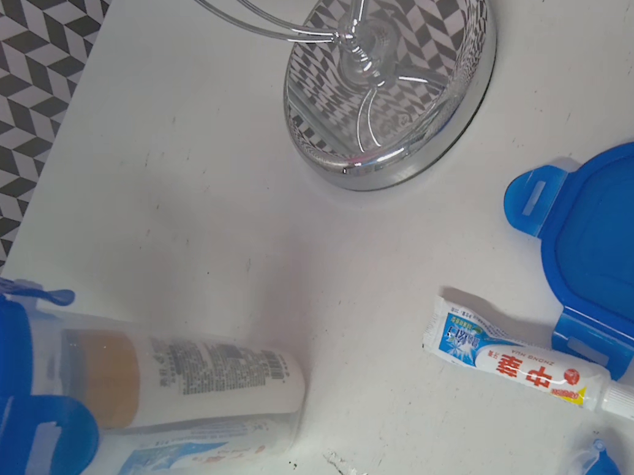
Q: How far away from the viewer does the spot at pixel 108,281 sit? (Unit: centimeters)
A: The spot at pixel 108,281 sits about 40.5 centimeters away.
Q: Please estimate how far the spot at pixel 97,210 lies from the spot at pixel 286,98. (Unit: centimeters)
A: 24.8 centimeters
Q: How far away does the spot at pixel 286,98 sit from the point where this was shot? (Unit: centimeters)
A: Around 30.4 centimeters.
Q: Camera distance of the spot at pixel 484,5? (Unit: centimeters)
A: 23.3 centimeters, roughly.
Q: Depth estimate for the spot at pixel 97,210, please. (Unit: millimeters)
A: It's roughly 450 millimeters from the lens.
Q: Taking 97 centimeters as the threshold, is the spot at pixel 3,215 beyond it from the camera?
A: No.
